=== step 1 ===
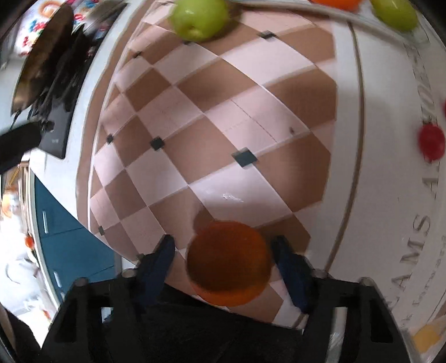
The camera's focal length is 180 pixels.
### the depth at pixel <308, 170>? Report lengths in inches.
about 4.6 inches

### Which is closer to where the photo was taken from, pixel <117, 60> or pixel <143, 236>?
pixel <143, 236>

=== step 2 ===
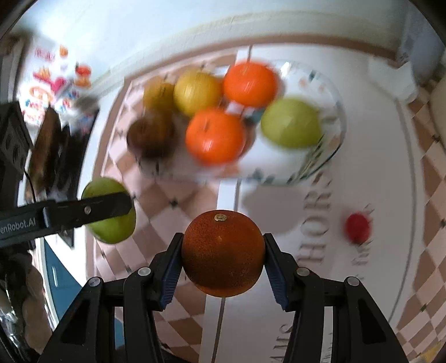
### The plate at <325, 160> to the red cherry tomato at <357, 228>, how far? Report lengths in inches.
about 3.2 inches

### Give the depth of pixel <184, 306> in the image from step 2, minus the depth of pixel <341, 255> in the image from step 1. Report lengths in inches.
3.5 inches

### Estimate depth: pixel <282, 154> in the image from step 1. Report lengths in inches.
about 4.8 inches

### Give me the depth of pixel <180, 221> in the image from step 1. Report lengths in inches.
about 5.9 inches

